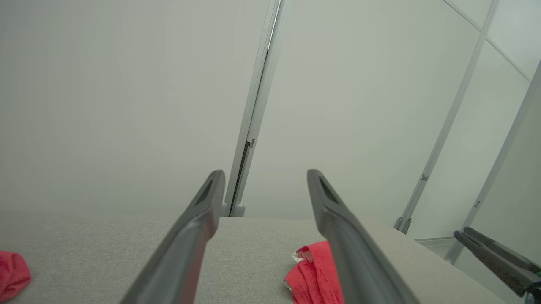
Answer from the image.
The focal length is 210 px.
**Depth ordering question: the surface at (463, 279) in front of the surface at (378, 224) relative to the camera? True or false?**
True.

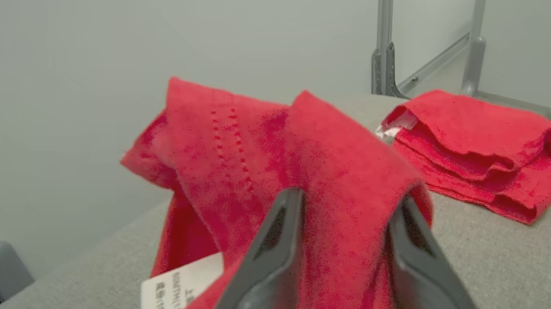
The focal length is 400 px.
**Depth ordering question: the surface at (507, 300) in front of the surface at (455, 230) relative to the camera? True or false?**
True.

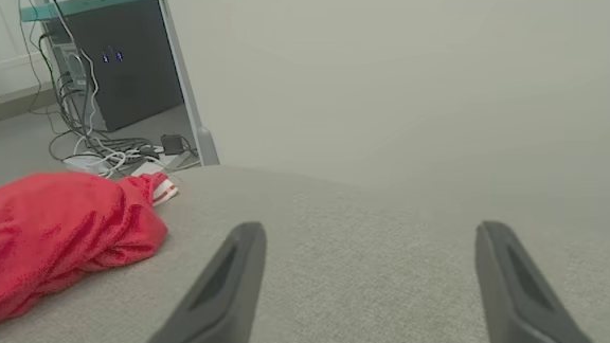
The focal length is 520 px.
**Depth ordering question: the surface at (177, 271) in front of the surface at (486, 26) relative to the camera? True or false?**
True.

